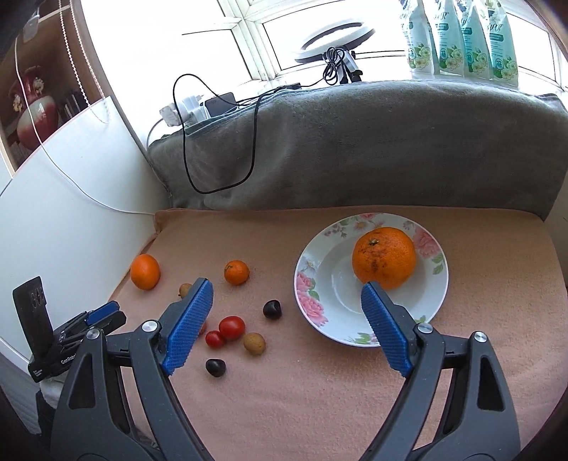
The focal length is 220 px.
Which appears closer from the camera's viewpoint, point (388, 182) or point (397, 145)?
point (397, 145)

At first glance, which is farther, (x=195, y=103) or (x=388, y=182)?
(x=195, y=103)

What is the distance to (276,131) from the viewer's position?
0.923 feet

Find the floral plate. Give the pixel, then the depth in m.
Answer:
(435, 294), 0.178 m

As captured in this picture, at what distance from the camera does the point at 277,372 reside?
0.656 ft

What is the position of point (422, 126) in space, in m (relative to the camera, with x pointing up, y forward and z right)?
(0.111, 0.196, 0.157)

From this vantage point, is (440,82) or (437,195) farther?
(437,195)

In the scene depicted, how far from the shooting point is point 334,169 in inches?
10.99

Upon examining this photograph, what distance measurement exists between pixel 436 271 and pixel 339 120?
0.206 metres

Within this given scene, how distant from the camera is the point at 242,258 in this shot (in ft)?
1.149

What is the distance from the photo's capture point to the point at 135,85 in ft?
1.239

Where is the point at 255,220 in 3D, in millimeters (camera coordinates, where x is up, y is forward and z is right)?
(6, 404, -55)

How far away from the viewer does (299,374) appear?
0.191 metres

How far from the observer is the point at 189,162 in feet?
1.235

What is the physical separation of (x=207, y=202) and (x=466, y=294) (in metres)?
0.501

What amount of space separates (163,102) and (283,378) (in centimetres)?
66.1

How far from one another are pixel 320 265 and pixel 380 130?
182 mm

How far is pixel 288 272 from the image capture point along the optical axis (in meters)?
0.302
